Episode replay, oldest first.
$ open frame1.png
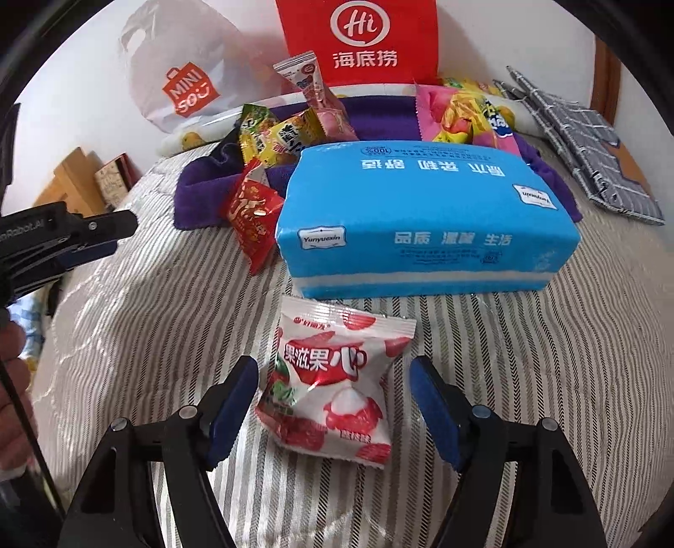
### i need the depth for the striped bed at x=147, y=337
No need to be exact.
~150 mm.

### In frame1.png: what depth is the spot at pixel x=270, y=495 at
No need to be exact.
~93 mm.

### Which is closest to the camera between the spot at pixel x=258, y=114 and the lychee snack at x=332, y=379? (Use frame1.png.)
The lychee snack at x=332, y=379.

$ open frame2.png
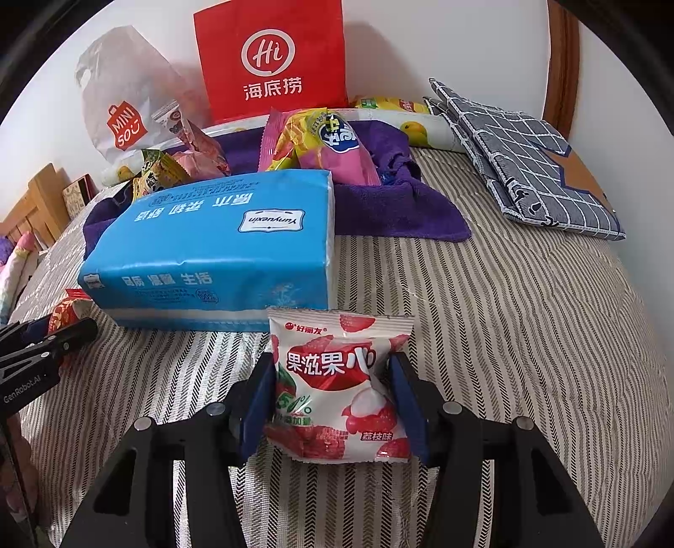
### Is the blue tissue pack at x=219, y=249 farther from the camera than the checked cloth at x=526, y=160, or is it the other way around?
The checked cloth.

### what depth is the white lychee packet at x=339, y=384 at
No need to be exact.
~96 mm.

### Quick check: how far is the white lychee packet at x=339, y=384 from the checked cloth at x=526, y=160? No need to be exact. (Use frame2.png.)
~353 mm.

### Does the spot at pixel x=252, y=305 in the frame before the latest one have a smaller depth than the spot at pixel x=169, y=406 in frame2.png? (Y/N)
N.

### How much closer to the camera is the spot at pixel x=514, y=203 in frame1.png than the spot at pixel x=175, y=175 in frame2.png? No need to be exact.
108 mm.

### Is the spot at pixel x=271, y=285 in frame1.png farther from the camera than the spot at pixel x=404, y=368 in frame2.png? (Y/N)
Y.

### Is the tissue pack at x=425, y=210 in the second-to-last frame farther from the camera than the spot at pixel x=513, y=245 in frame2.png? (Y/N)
N.

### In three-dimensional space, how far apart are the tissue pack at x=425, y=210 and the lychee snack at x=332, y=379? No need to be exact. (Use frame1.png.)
~77 mm.

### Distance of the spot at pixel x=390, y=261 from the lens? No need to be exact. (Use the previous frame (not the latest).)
~116 mm.

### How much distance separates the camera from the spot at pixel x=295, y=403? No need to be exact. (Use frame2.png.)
~96 mm.

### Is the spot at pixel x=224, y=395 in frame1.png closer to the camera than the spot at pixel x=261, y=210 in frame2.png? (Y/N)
Y.

